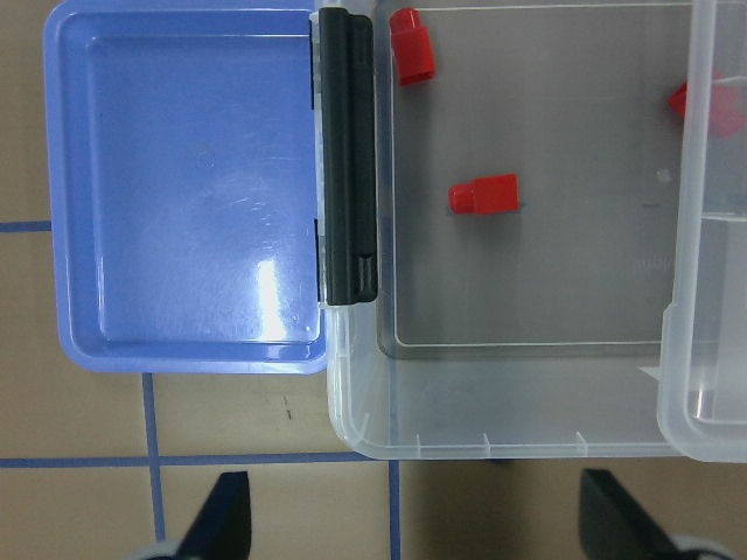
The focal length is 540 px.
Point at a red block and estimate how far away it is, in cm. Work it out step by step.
Position in the image: (486, 195)
Opposite edges: (450, 198), (517, 192)
Span in pixels = √((517 - 450)² + (198 - 192)²) = 67 px
Physical span ≈ 5.8 cm
Depth = focal length × physical span / span in pixels = 540 × 5.8 / 67 = 46.7 cm
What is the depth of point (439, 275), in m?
0.507
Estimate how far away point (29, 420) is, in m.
0.535
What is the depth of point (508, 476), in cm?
52.9
